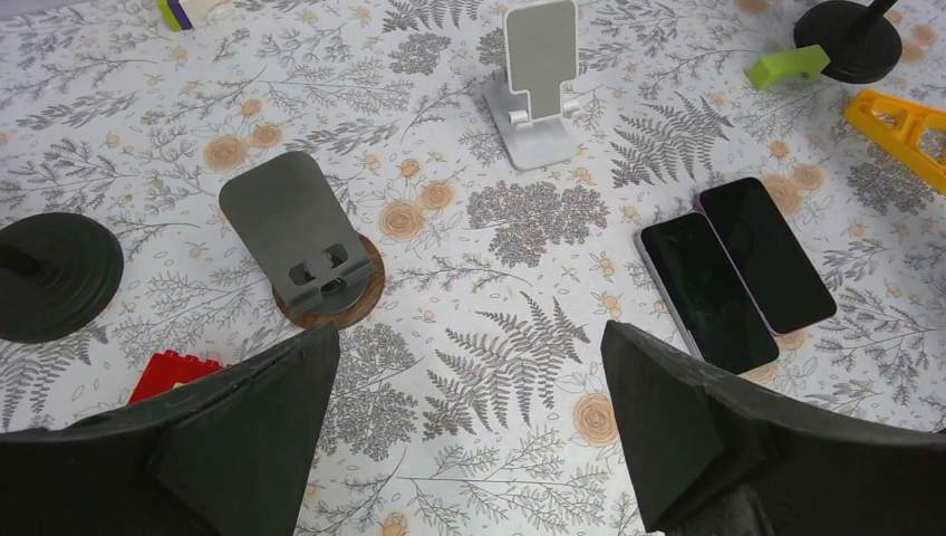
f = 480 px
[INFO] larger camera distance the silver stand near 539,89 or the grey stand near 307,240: the silver stand
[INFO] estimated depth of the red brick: 346 mm
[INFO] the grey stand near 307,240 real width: 68 mm
